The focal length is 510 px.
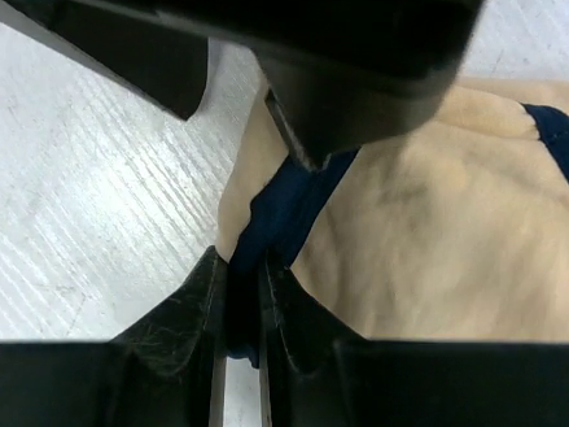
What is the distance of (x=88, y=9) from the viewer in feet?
0.287

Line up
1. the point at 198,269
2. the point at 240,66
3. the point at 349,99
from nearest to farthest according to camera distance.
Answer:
the point at 349,99 → the point at 198,269 → the point at 240,66

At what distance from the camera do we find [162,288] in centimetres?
15.9

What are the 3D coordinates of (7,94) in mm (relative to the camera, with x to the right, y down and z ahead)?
(-85, -37, 148)

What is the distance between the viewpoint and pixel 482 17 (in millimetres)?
140

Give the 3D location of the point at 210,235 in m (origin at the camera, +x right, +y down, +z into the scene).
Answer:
(-0.023, 0.007, 0.155)

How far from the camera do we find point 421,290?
136 mm

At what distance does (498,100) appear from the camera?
0.139 metres

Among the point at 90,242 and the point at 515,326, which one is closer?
the point at 515,326

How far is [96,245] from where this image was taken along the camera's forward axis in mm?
157

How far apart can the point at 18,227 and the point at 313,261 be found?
3.70 inches

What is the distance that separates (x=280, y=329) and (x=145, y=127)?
0.087 metres

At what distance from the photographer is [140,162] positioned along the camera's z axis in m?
0.151

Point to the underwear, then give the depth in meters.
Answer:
(442,229), 0.133 meters

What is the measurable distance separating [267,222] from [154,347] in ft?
0.199

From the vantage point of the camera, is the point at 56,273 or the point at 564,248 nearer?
the point at 564,248

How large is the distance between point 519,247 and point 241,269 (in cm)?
7.1

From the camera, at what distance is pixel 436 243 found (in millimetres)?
134
